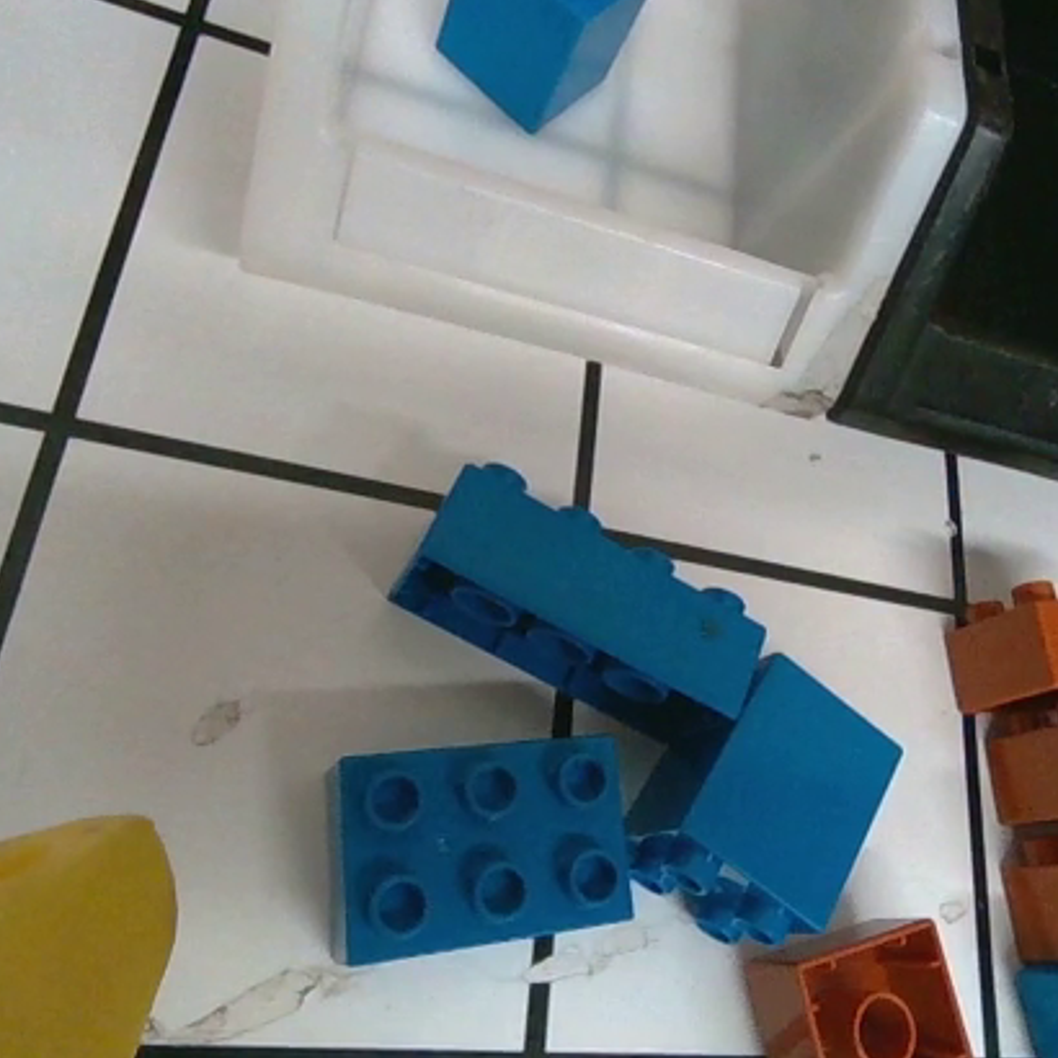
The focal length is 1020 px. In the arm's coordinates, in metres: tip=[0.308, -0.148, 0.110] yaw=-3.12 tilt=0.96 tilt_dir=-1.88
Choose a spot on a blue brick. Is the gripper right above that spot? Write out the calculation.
Blue brick: pixel (481, 845)
Going straight down, the gripper lands at: (448, 904)
Gap right in the picture: about 0.004 m
Gap up in the picture: about 0.010 m
Picture right, in the arm's axes = (cos(yaw), sin(yaw)) = (cos(-3.12), sin(-3.12)) = (-1.000, -0.022)
Picture up, in the arm's axes = (-sin(yaw), cos(yaw)) = (0.022, -1.000)
Move = gap right * picture right + gap up * picture up = 0.004 * (-1.000, -0.022) + 0.010 * (0.022, -1.000) = (-0.004, -0.010) m
New position = tip + move = (0.308, -0.148) + (-0.004, -0.010) = (0.304, -0.158) m
Distance to move = sqrt((-0.004)^2 + (-0.010)^2) = 0.011 m
Lined up (within 0.02 m)? 0.011 < 0.02, so yes
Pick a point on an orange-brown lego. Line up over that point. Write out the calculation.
Orange-brown lego: pixel (858, 1018)
Going straight down, the gripper lands at: (448, 904)
Gap right in the picture: about 0.076 m
Gap up in the picture: about -0.018 m
Picture right, in the arm's axes = (cos(yaw), sin(yaw)) = (cos(-3.12), sin(-3.12)) = (-1.000, -0.022)
Picture up, in the arm's axes = (-sin(yaw), cos(yaw)) = (0.022, -1.000)
Move = gap right * picture right + gap up * picture up = 0.076 * (-1.000, -0.022) + (-0.018) * (0.022, -1.000) = (-0.076, 0.016) m
New position = tip + move = (0.308, -0.148) + (-0.076, 0.016) = (0.232, -0.132) m
Distance to move = sqrt((-0.076)^2 + 0.016^2) = 0.078 m
Lined up to begin with (within 0.02 m)? 0.078 >= 0.02, so no
